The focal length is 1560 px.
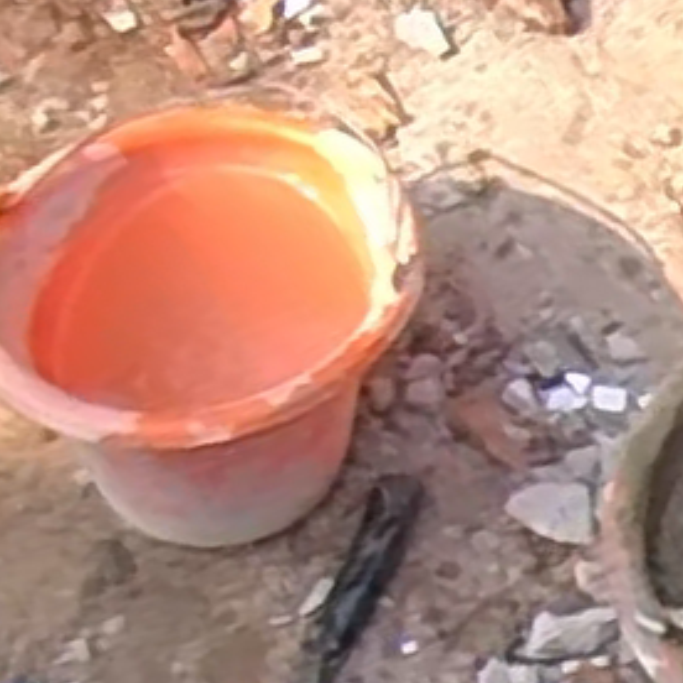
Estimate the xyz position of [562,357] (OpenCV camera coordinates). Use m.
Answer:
(0.138, 0.010, 0.971)

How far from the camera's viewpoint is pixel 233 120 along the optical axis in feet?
3.109

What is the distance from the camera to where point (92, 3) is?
1.150 m

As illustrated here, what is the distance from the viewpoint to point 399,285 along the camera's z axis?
31.59 inches

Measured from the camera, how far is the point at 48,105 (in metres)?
1.104

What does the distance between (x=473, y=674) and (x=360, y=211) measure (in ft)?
0.872

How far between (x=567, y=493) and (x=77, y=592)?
0.287 metres

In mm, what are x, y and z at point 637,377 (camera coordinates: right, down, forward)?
(182, 22, 957)

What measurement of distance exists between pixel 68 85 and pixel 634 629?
602mm

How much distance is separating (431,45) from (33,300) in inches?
14.58

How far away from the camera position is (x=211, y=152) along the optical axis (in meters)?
0.928

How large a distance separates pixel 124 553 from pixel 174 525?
33 millimetres

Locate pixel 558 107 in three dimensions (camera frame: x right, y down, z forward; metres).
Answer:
(0.149, -0.160, 1.056)

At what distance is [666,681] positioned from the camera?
28.13 inches

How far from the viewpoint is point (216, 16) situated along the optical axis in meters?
1.128

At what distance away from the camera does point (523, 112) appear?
105.6 cm

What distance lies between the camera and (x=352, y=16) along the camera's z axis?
1.121 metres
